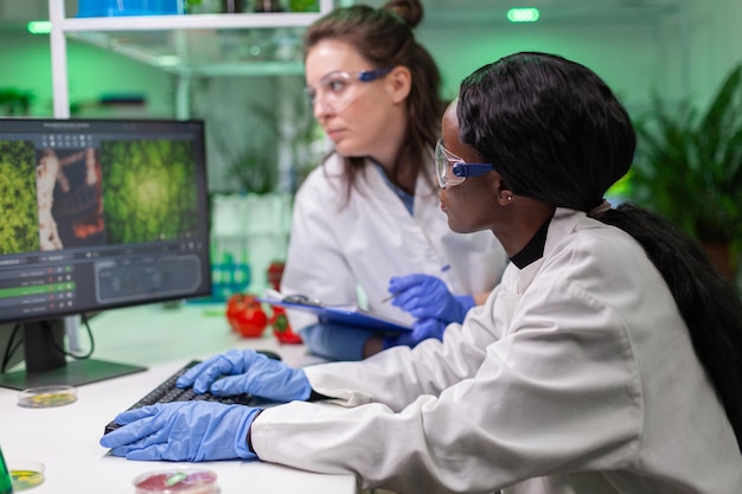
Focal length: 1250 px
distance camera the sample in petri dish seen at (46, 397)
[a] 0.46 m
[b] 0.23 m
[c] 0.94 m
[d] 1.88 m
[d]
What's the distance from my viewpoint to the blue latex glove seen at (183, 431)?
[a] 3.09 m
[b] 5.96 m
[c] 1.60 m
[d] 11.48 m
[c]
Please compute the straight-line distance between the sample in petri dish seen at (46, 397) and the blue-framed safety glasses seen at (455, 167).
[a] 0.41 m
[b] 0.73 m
[b]
